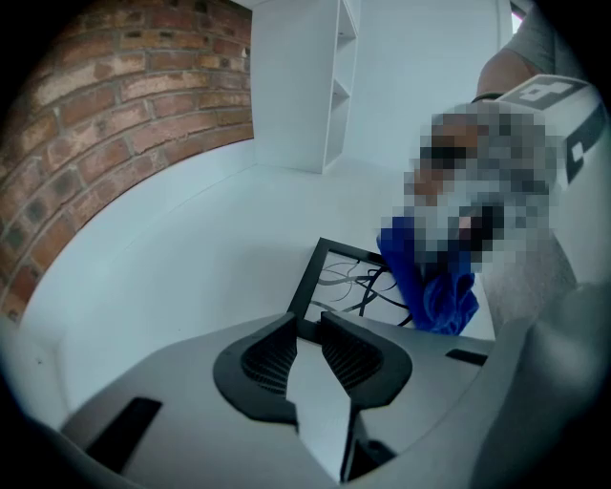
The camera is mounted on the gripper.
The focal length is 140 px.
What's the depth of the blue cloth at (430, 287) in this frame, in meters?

0.086 m

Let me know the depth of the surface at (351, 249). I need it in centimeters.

17.0 cm

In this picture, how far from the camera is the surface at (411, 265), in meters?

0.121 m

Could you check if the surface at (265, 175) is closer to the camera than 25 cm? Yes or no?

no

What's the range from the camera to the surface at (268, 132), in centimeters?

33.9 cm

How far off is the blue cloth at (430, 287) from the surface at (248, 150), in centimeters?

48.7 cm

